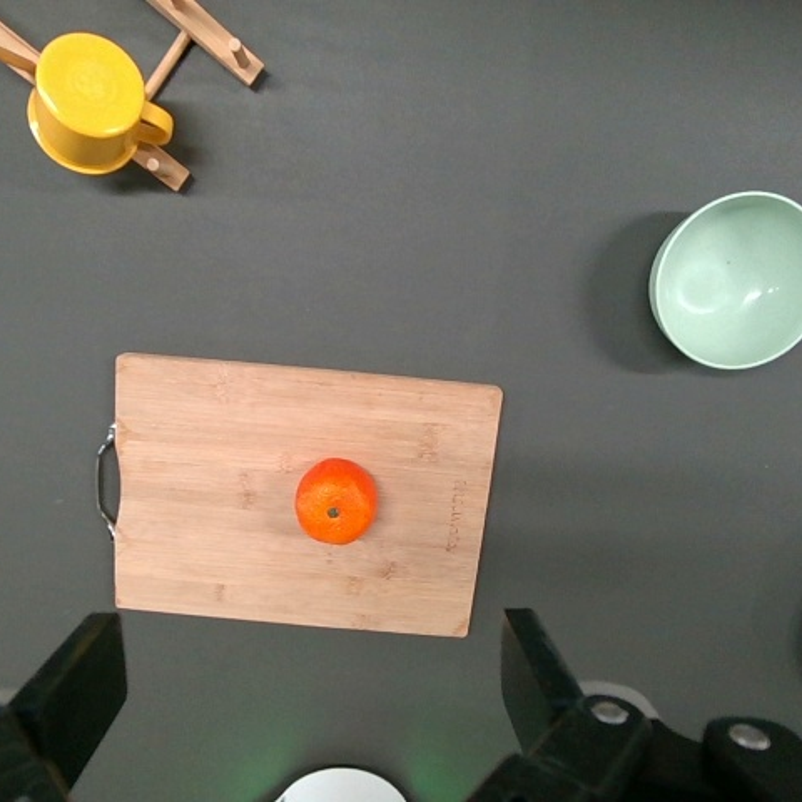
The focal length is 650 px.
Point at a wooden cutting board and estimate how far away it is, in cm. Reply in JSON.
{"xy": [203, 503], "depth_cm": 58.0}
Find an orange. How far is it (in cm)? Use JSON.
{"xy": [336, 498], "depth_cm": 51.7}
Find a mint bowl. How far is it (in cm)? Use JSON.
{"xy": [739, 278], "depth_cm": 53.6}
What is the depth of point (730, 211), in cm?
50.9
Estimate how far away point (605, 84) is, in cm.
51.4
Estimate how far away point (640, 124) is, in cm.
52.1
